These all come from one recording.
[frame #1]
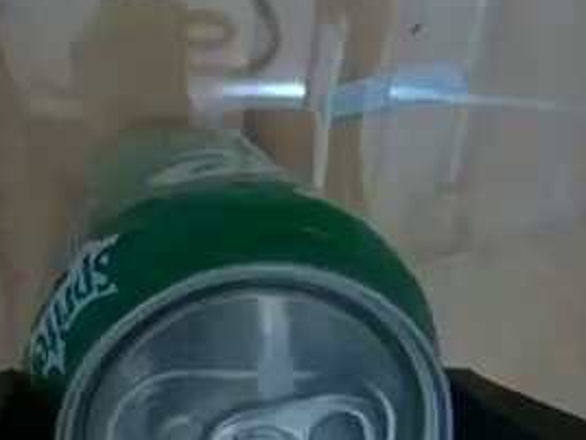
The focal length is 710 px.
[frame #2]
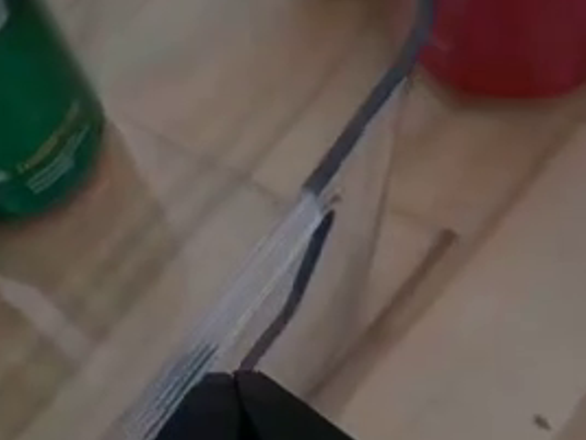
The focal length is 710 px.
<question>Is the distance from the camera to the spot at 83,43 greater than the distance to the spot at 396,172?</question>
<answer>yes</answer>
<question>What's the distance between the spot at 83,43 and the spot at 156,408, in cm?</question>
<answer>15.6</answer>
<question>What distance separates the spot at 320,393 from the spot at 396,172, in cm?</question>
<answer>7.4</answer>
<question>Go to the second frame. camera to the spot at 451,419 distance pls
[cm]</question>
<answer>19.4</answer>
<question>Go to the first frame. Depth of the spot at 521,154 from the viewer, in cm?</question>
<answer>23.9</answer>
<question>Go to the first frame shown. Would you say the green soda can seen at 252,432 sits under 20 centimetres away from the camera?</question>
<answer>yes</answer>
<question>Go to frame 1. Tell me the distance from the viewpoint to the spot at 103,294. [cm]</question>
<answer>9.4</answer>
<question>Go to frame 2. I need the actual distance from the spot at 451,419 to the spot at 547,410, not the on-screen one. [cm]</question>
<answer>2.4</answer>
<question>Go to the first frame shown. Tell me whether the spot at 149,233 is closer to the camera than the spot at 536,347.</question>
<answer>yes</answer>
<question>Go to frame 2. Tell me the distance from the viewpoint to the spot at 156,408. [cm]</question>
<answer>19.8</answer>
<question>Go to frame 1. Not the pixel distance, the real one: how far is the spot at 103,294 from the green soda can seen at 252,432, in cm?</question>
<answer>2.8</answer>
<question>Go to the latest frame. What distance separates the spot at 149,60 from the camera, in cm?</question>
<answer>27.0</answer>
